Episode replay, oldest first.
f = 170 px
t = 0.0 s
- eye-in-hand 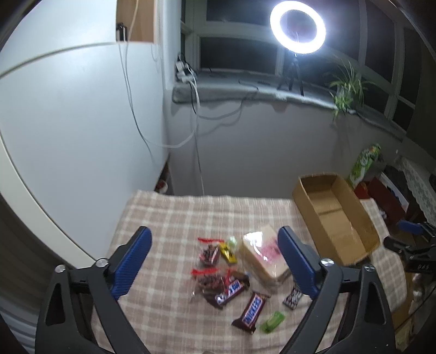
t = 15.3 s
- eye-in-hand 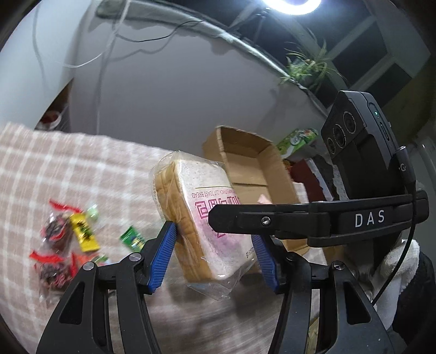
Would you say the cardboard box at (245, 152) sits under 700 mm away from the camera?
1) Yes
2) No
1
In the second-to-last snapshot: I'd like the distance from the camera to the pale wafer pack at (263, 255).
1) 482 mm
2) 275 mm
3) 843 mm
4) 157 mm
2
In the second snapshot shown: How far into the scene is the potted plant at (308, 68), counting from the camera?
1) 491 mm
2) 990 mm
1
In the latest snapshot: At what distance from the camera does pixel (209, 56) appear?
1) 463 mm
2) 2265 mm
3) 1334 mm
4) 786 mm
1
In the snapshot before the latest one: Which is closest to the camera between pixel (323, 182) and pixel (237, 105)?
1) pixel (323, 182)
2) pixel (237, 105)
1
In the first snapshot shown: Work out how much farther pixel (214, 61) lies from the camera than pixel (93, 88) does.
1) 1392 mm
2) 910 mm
2
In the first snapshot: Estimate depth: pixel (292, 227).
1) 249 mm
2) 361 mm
2
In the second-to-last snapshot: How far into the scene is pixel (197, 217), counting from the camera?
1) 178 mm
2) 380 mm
2
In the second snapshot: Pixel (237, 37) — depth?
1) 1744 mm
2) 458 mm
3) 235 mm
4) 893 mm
2
